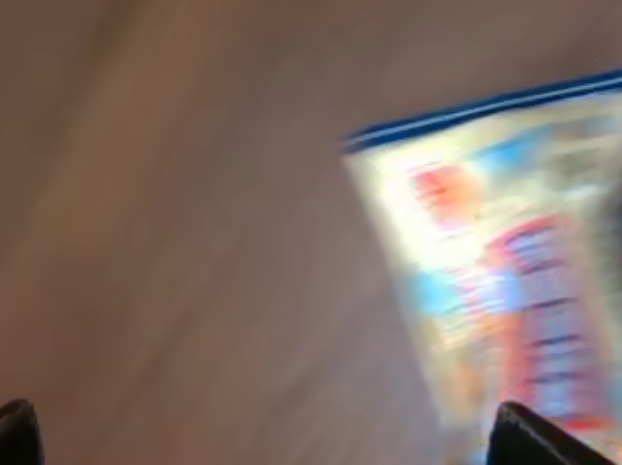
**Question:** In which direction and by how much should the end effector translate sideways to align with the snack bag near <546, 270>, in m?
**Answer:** Right: 0.127 m.

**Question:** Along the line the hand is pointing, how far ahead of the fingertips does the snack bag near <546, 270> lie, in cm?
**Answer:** 16.4 cm.

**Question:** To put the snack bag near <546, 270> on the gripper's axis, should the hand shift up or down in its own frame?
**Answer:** Down.

